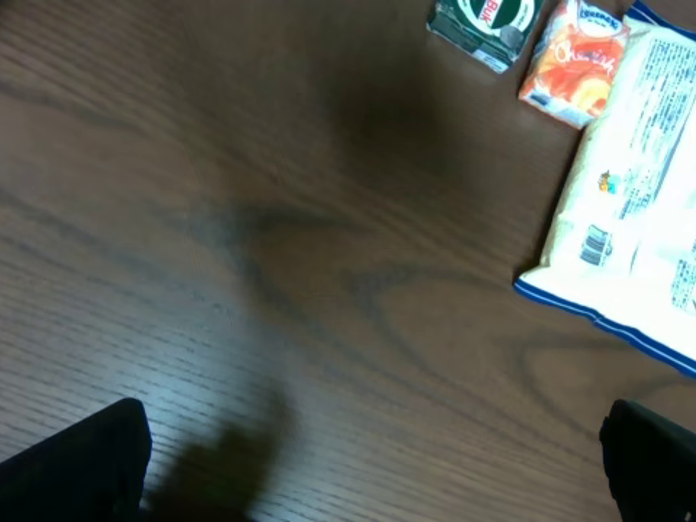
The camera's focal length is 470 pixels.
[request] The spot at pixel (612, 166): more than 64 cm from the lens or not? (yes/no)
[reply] no
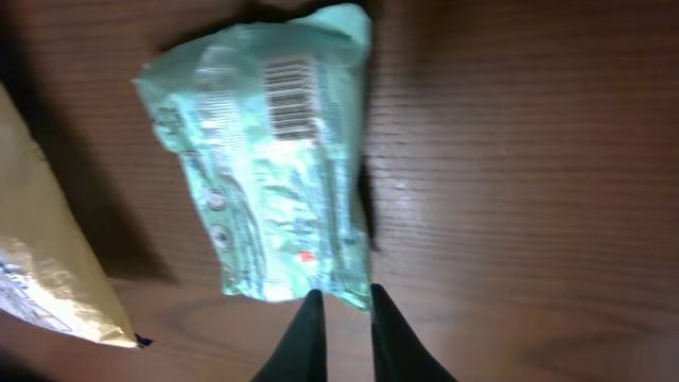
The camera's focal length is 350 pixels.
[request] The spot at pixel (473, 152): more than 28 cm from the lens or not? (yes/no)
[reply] no
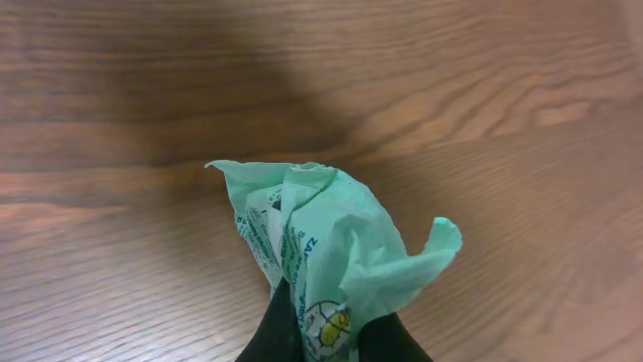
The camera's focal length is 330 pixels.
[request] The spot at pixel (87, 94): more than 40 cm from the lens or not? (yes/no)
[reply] no
